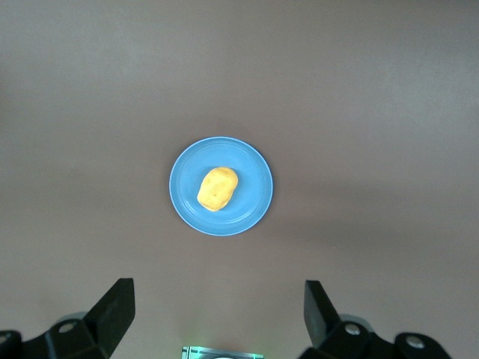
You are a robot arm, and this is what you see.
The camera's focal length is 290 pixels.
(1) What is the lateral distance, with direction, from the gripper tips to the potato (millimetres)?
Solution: Best guess: 24 mm left.
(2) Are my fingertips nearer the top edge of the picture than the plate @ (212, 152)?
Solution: No.
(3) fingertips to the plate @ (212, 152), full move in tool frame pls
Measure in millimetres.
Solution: Travel 42 mm left, 67 mm up and 408 mm forward.
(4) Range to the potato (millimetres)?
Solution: Maybe 530 mm.
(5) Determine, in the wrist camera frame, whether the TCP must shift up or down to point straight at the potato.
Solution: Needs to go up.
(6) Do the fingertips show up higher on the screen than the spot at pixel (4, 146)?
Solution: No.
